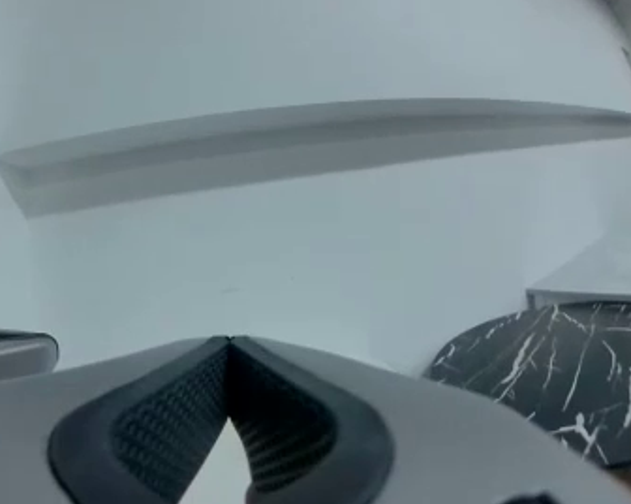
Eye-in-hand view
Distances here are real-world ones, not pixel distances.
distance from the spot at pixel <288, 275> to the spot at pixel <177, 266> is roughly 308 mm
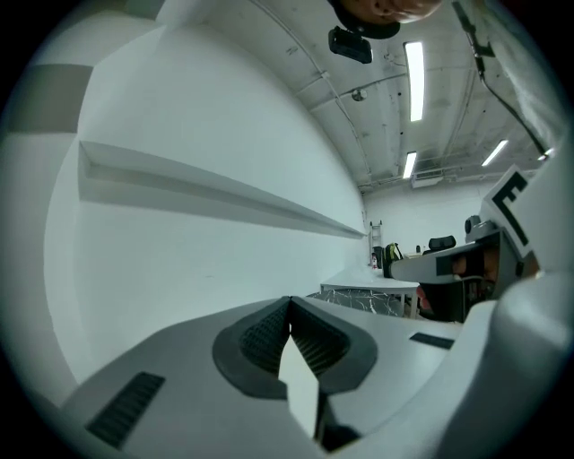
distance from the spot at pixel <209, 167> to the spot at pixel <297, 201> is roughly 610 mm
